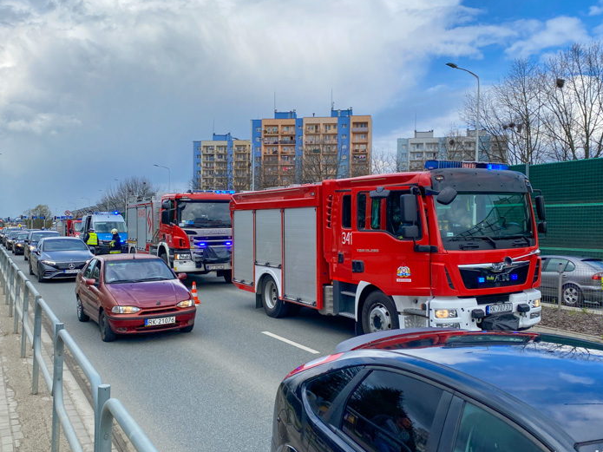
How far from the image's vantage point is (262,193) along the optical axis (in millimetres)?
12643

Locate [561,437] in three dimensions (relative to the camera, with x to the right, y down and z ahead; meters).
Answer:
(0.87, 0.71, 1.88)

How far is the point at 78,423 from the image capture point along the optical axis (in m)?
5.30

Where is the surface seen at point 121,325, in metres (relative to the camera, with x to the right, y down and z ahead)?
(-2.95, 1.63, 9.24)

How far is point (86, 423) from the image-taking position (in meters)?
5.48

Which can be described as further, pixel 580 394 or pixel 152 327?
pixel 152 327

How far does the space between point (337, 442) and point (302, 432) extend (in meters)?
0.38

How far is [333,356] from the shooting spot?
331 centimetres

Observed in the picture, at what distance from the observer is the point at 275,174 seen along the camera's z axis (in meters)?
50.4

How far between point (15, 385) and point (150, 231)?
13884 millimetres

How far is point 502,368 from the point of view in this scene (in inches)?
95.2

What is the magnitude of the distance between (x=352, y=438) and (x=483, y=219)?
20.3 ft

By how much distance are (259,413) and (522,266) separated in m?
4.74

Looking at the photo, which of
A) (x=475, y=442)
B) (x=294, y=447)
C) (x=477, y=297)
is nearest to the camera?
(x=475, y=442)

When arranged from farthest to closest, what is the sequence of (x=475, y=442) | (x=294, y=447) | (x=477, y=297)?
(x=477, y=297) → (x=294, y=447) → (x=475, y=442)

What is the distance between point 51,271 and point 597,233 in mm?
17660

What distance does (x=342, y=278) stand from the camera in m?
9.70

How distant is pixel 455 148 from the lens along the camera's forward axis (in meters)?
42.1

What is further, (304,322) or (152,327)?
(304,322)

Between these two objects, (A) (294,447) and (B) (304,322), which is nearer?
(A) (294,447)

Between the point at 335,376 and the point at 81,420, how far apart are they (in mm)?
3488

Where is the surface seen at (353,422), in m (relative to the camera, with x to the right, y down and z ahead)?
(0.25, 0.96, 2.75)

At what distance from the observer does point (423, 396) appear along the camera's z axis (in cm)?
242
